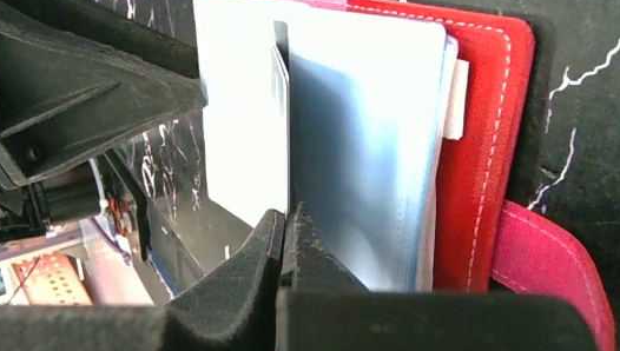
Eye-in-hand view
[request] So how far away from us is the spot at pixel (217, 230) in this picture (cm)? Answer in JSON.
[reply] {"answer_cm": 29.0}
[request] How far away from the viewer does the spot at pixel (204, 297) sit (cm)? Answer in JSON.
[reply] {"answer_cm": 8.2}
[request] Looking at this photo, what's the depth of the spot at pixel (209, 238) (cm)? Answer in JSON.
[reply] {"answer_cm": 30.3}
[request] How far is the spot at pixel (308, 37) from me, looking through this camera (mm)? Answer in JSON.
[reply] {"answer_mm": 155}
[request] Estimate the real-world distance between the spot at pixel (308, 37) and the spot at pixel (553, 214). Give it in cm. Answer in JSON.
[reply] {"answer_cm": 8.6}
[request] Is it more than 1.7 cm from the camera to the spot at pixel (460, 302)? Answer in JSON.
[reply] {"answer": true}
